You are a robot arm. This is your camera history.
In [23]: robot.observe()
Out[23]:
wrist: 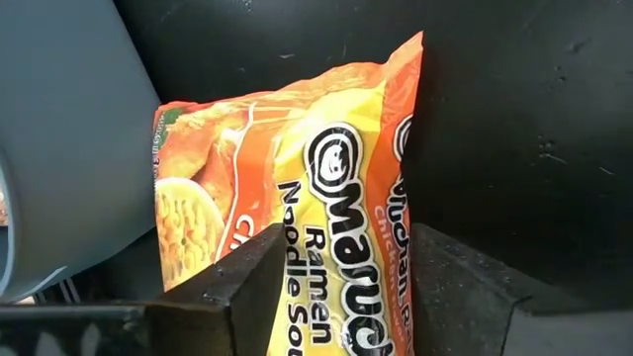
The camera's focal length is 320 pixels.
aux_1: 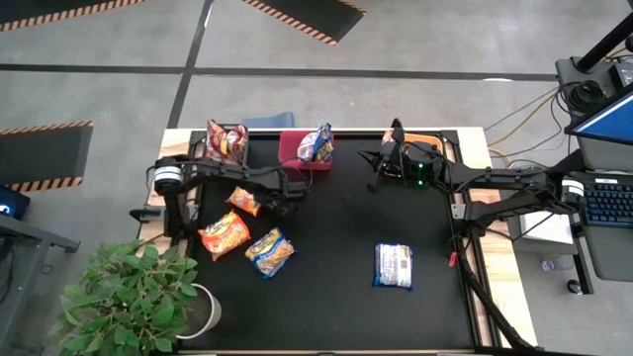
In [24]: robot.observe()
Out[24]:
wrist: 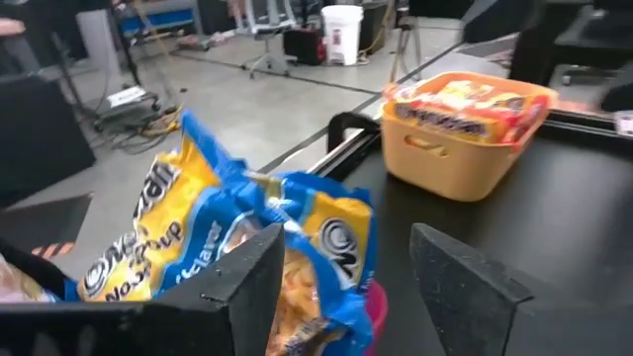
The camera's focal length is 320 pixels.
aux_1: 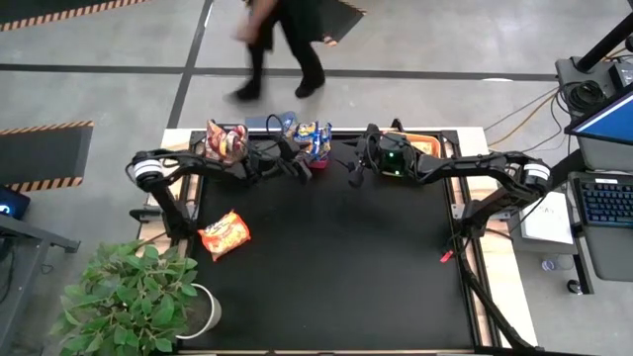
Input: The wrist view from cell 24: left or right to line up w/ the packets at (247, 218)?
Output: left
